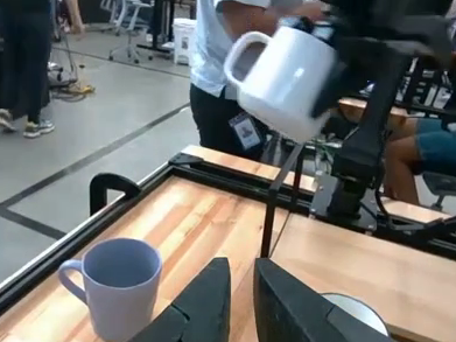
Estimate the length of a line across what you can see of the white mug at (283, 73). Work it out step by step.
Actual size ≈ 9.9 cm
Edge pixels: (258, 120), (307, 33)
Size in the image = √((307 - 258)² + (120 - 33)²) = 100 px
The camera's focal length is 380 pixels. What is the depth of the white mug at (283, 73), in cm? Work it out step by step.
Distance from the camera = focal length · actual size / size in the image = 380 · 9.9 / 100 = 37.6 cm
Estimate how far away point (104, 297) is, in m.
0.40
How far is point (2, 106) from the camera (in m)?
3.03
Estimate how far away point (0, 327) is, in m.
0.45
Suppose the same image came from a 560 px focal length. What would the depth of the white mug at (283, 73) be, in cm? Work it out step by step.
Distance from the camera = focal length · actual size / size in the image = 560 · 9.9 / 100 = 55.4 cm
